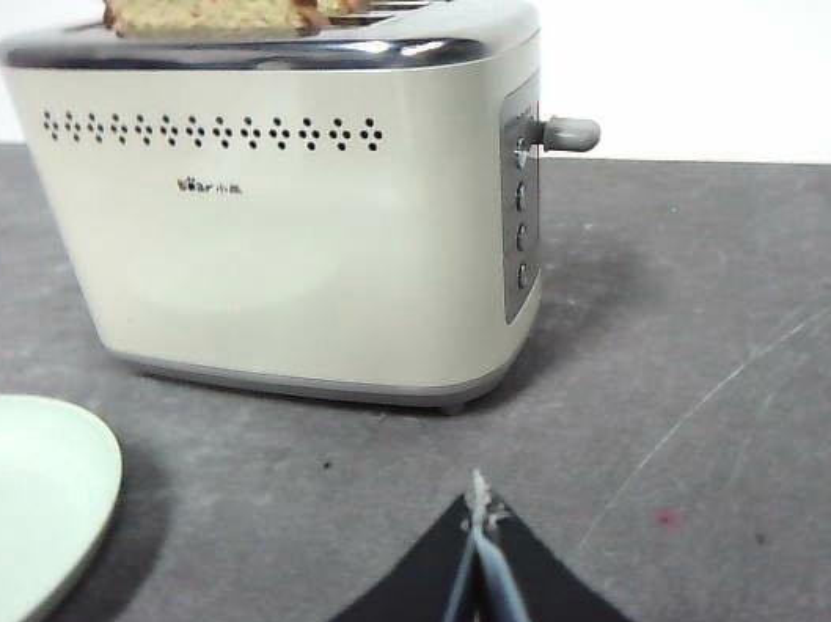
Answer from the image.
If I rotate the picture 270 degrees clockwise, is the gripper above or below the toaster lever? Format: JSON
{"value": "below"}

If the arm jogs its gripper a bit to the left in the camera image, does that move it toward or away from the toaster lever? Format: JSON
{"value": "away from"}

